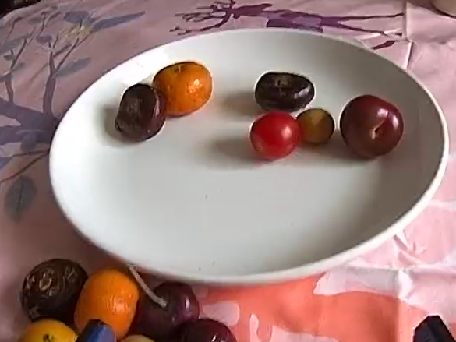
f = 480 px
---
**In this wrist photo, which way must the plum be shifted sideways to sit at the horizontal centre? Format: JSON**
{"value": "left"}

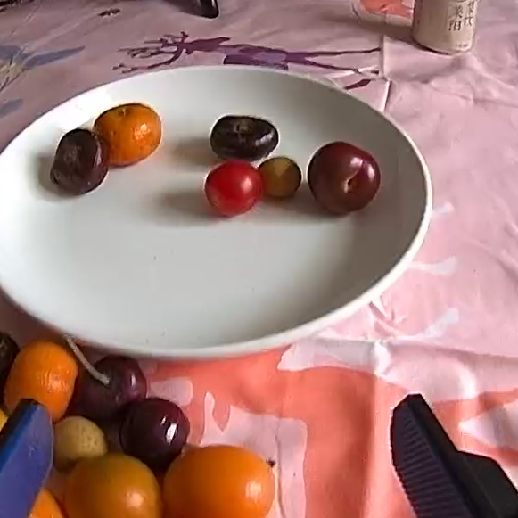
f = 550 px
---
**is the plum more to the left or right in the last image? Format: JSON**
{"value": "right"}

